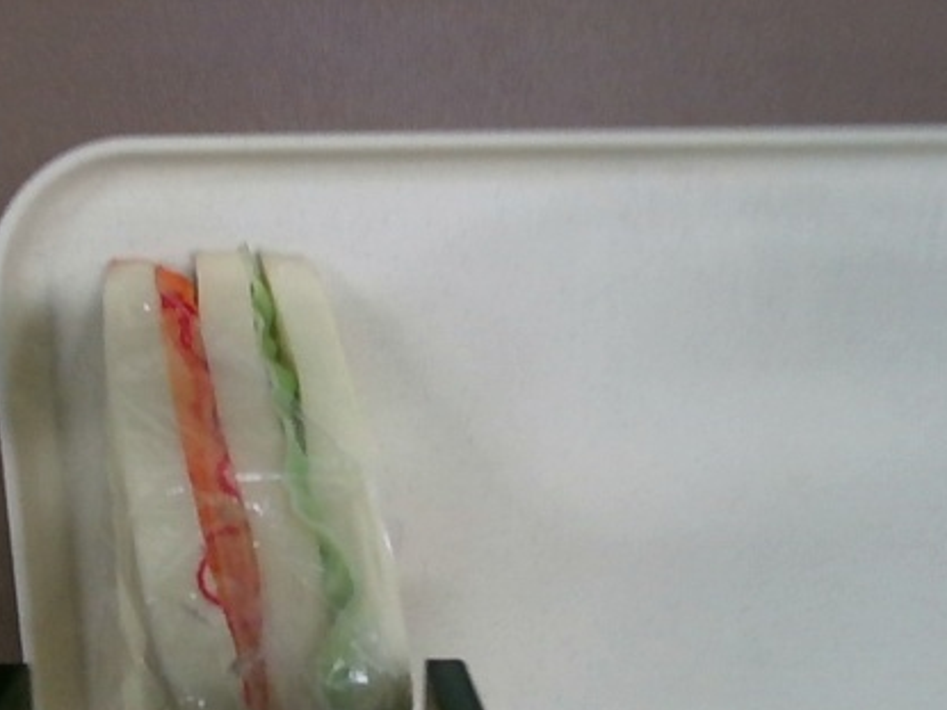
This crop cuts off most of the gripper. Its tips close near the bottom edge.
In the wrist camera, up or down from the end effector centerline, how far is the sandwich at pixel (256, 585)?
1.8 cm up.

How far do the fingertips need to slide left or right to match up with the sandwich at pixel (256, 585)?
0.5 cm to the left.

